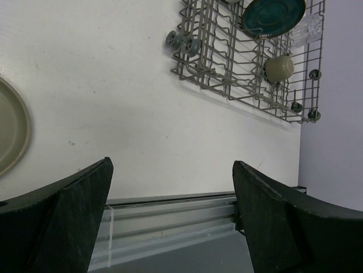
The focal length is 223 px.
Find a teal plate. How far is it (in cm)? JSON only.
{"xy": [272, 17], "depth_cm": 52.4}
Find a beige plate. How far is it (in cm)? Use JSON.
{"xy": [8, 133], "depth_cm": 26.8}
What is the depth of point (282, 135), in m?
0.679
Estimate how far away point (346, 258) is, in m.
0.052
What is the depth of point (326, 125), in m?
0.735
